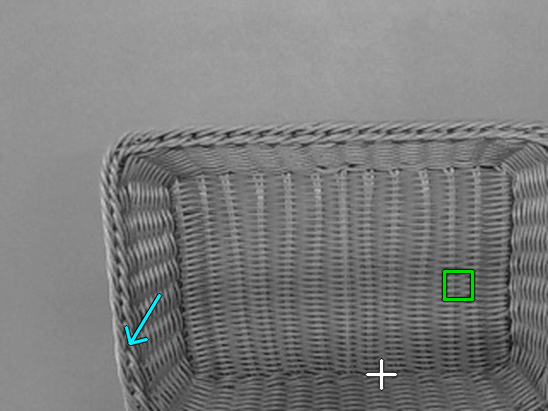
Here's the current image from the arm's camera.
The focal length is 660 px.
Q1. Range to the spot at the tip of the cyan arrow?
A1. 50.4 cm

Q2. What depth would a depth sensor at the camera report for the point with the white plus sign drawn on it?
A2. 54.1 cm

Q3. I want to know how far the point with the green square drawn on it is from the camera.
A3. 52.7 cm

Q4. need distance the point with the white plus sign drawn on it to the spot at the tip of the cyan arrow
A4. 20.2 cm

